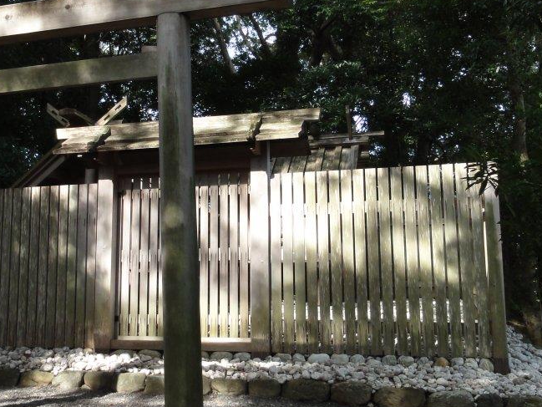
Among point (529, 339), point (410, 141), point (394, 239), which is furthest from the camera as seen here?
point (410, 141)

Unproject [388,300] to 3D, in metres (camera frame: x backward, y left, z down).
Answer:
(-5.92, -1.07, 0.89)

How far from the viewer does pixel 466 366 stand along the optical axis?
5.59 m

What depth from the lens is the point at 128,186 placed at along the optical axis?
715 cm

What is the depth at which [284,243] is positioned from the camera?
6.29 meters

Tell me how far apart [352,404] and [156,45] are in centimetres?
317

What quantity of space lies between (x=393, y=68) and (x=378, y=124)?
4.51ft

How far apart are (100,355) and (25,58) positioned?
7130mm

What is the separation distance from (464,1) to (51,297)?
8233 mm

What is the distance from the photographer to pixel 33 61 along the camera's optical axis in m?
11.6

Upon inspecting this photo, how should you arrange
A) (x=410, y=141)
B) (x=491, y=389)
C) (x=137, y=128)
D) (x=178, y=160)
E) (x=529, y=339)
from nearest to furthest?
(x=178, y=160), (x=491, y=389), (x=137, y=128), (x=529, y=339), (x=410, y=141)

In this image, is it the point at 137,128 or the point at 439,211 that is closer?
the point at 439,211

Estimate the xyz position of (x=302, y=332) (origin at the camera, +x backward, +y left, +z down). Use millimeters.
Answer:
(-6110, -292, 1244)

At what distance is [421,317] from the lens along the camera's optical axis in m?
5.83

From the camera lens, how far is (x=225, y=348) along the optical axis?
632 cm

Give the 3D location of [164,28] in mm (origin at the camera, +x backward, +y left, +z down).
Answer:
(-3722, 651, -1070)

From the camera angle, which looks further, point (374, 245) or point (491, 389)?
point (374, 245)

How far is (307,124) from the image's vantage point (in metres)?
7.00

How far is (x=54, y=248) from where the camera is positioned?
6.83 meters

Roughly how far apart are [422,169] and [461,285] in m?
1.11

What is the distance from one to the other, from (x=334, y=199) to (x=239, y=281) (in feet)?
4.24

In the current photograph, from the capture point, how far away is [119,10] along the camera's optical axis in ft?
12.6
